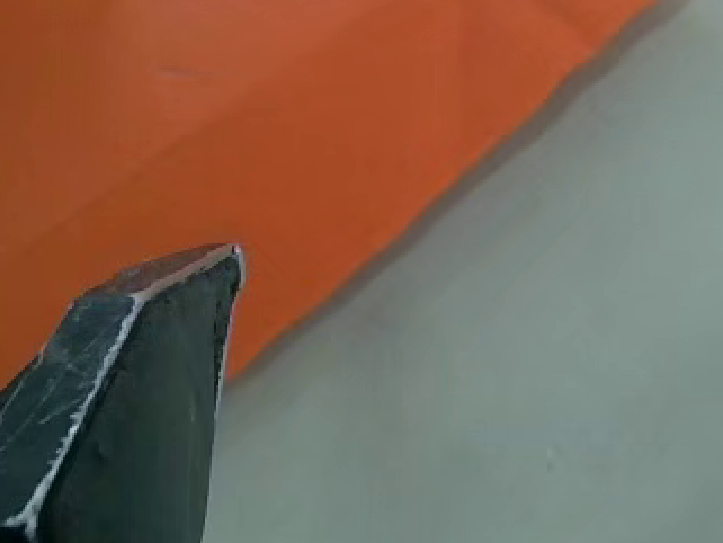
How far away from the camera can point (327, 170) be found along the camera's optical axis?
0.154 metres

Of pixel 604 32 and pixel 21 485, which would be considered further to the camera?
pixel 604 32

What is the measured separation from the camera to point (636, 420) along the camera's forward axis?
5.60 inches

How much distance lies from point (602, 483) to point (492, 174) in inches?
2.18

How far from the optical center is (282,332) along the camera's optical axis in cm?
14.8

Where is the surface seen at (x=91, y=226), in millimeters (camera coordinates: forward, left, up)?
(153, 45, 8)

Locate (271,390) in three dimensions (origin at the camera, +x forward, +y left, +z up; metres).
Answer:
(0.147, 0.014, -0.019)

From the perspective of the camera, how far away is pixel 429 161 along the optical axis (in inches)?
6.07

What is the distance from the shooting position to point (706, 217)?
0.501ft

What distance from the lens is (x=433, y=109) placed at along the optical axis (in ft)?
0.512

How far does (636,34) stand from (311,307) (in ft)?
0.269

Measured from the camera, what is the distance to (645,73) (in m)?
0.161

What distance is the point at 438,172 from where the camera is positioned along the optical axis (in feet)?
0.505

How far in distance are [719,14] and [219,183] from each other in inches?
4.05

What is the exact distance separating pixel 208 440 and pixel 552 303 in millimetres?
72

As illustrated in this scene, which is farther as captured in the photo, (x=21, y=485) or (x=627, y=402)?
(x=627, y=402)

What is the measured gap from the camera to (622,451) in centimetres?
14.1

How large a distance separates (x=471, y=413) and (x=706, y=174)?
0.062 m

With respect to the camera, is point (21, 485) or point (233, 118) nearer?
point (21, 485)

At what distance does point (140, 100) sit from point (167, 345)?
88 millimetres

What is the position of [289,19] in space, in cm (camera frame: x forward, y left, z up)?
(16.2, 1.3, 4.7)
